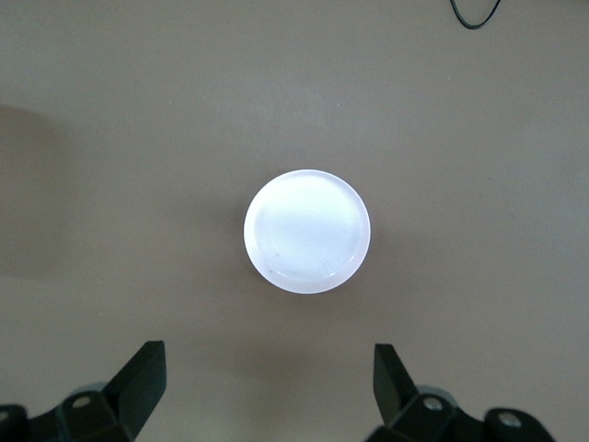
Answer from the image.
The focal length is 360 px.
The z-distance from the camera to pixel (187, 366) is 22.7 in.
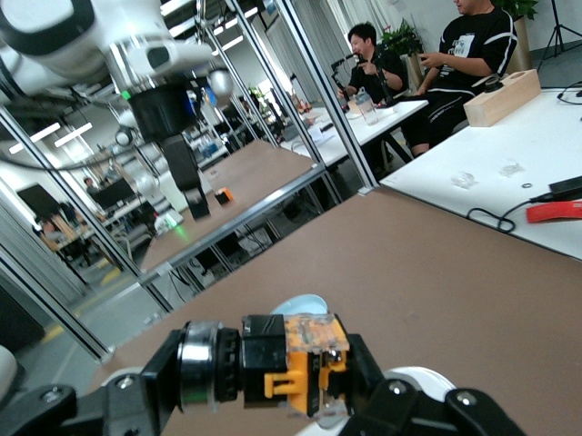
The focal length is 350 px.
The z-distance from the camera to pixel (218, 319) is 42.8 in.
